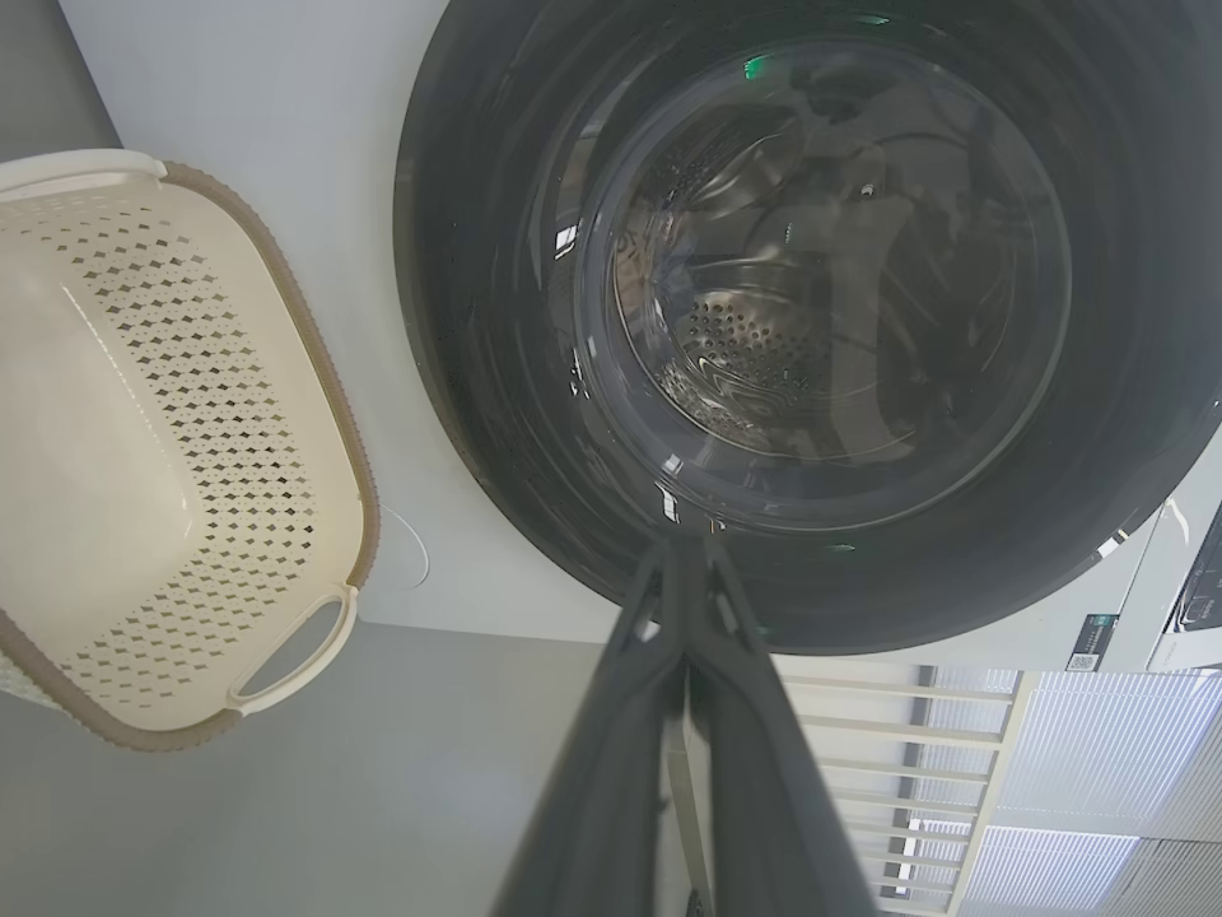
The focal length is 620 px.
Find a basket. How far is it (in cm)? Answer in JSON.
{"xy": [206, 419], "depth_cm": 42.3}
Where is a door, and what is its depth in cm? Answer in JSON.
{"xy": [499, 320], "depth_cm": 35.4}
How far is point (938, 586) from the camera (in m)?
0.403
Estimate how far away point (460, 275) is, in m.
0.339
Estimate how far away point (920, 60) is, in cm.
28.9
